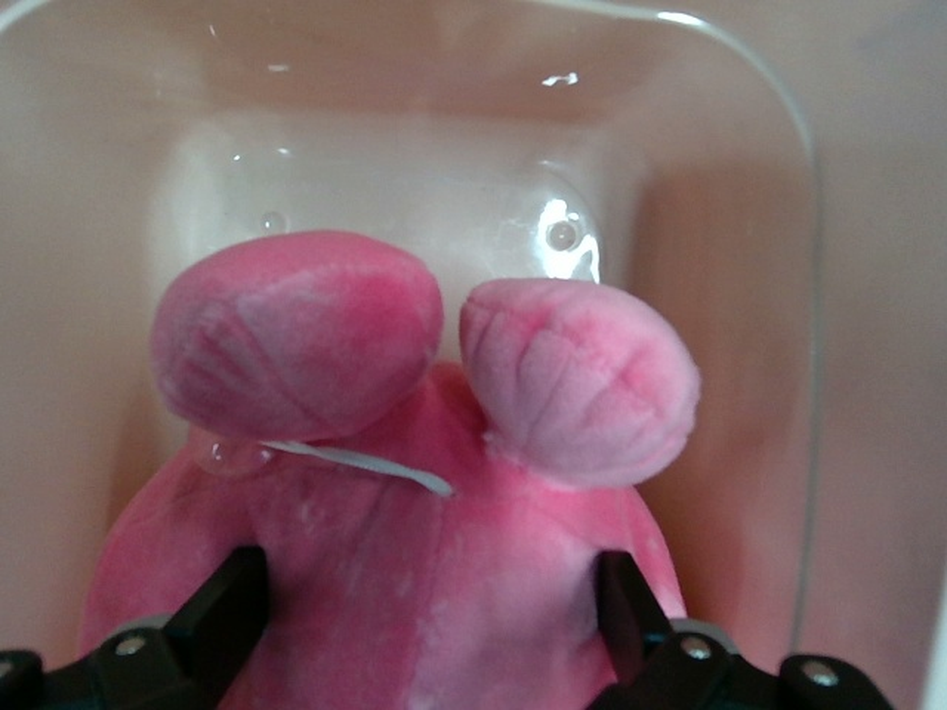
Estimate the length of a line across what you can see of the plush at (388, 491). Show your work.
Actual span ~ 13.7 cm
Endpoints: (182, 449), (667, 548)
Span in the image = sqrt((667 - 182)**2 + (548 - 449)**2) = 495 px
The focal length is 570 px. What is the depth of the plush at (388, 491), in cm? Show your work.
Depth = focal length * actual span / span in the image = 570 * 13.7 / 495 = 15.8 cm
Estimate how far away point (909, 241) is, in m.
0.13
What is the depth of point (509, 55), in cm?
19.1
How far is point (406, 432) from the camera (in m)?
0.15
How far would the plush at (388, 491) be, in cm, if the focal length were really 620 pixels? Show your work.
Depth = focal length * actual span / span in the image = 620 * 13.7 / 495 = 17.2 cm
